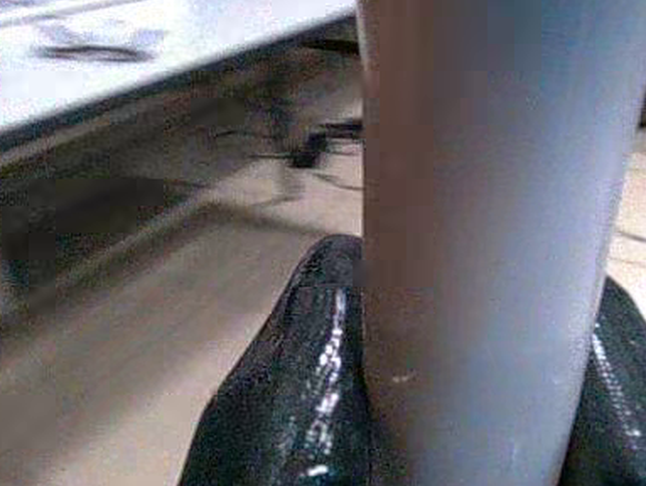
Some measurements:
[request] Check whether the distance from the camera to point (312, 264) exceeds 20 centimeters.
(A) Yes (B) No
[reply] (B)
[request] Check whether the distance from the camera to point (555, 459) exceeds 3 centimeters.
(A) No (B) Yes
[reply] (B)
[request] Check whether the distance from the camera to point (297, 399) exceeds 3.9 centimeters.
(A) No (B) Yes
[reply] (B)
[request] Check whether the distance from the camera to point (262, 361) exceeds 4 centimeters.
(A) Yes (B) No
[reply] (A)
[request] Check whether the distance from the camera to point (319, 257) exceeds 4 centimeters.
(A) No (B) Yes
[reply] (B)
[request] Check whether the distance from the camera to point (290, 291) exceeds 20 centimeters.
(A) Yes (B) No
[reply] (B)
